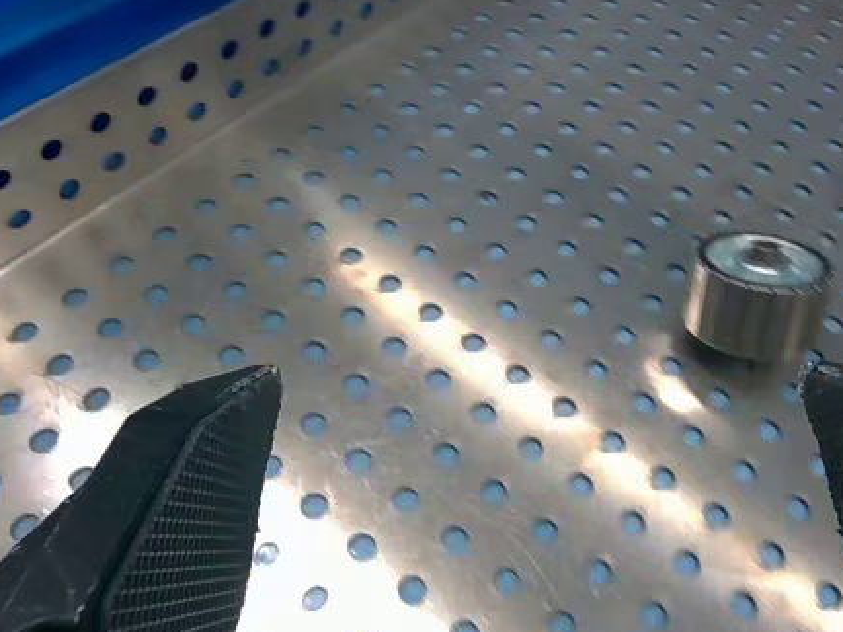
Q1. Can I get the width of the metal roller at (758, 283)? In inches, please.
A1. 1.4 inches

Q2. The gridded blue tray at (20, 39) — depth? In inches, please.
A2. 7.8 inches

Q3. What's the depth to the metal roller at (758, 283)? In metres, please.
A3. 0.209 metres

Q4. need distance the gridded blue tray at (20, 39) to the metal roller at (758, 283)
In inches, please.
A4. 8.1 inches

